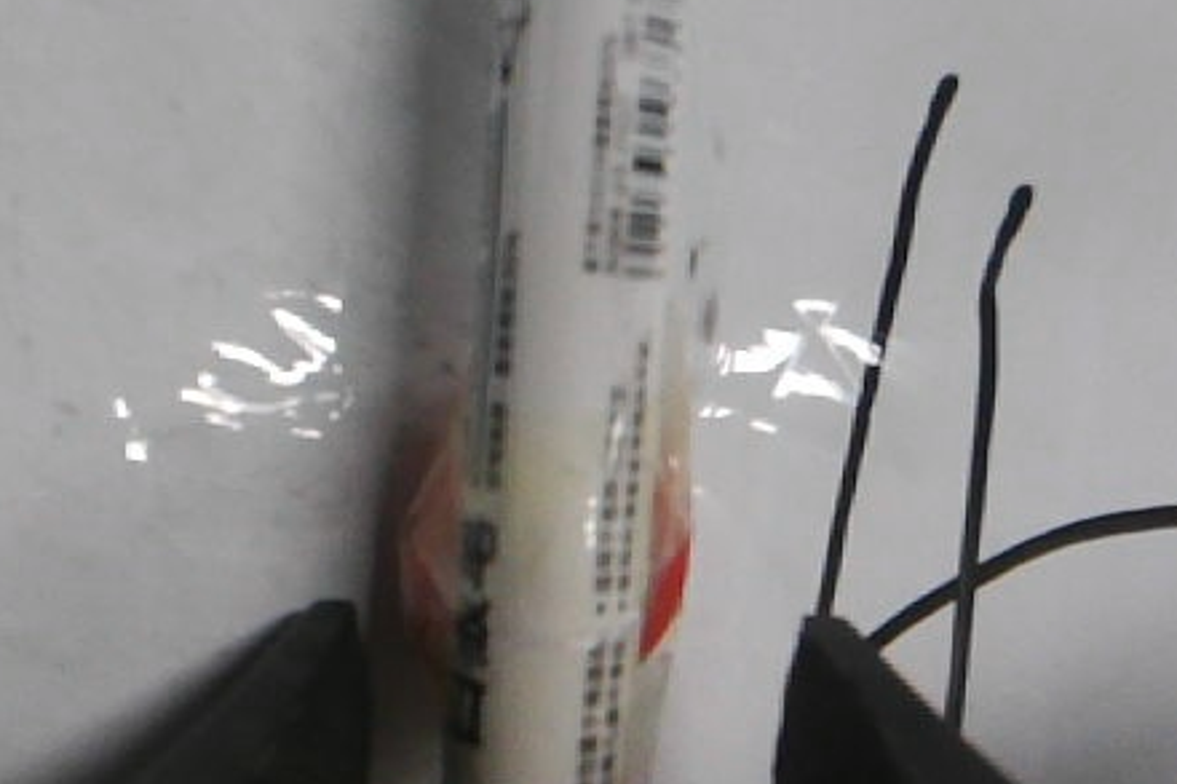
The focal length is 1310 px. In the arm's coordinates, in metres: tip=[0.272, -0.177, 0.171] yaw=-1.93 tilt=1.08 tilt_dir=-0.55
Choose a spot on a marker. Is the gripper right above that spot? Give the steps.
Marker: pixel (589, 236)
Spot straight below the gripper: (571, 707)
Error right in the image ≈ -0.012 m
Error up in the image ≈ 0.023 m
Image right, in the arm's axes = (cos(yaw), sin(yaw)) = (cos(-1.93), sin(-1.93)) = (-0.352, -0.936)
Image up, in the arm's axes = (-sin(yaw), cos(yaw)) = (0.936, -0.352)
Move = error right × image right + error up × image up = -0.012 × (-0.352, -0.936) + 0.023 × (0.936, -0.352) = (0.026, 0.003) m
New position = tip + move = (0.272, -0.177) + (0.026, 0.003) = (0.298, -0.174) m
Length of the move = √(0.026² + 0.003²) = 0.026 m
Lined up (within 0.02 m)? 0.026 ≥ 0.02, so no
